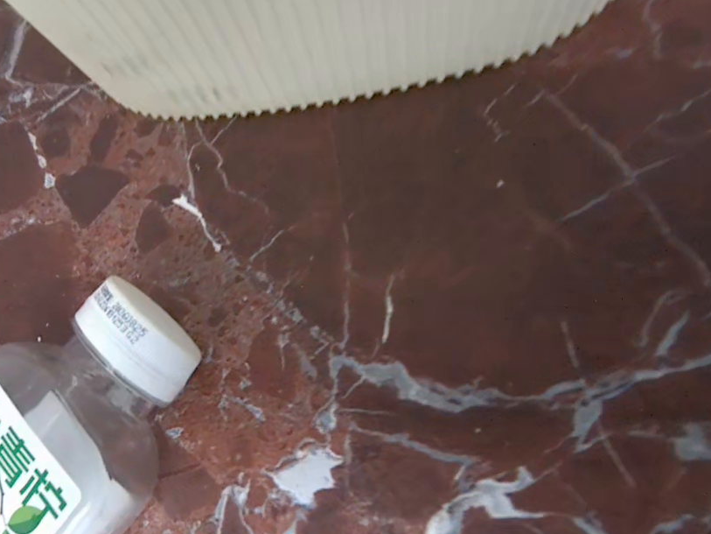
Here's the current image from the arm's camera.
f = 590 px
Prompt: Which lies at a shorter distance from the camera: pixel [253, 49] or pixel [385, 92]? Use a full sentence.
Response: When pixel [253, 49] and pixel [385, 92] are compared by distance to the camera, the closer is pixel [253, 49].

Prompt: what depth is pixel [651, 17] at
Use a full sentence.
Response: Pixel [651, 17] lies at roughly 0.212 metres from the camera.

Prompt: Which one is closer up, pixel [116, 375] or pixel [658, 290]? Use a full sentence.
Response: Between pixel [116, 375] and pixel [658, 290], the one that comes first in depth is pixel [116, 375].

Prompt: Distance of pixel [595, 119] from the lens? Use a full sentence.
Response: The camera is separated from pixel [595, 119] by 0.206 metres.

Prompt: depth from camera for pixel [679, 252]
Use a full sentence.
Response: The depth of pixel [679, 252] is 0.195 metres.

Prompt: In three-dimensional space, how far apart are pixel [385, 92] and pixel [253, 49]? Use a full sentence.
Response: As the crow flies, pixel [385, 92] to pixel [253, 49] is 0.050 metres.

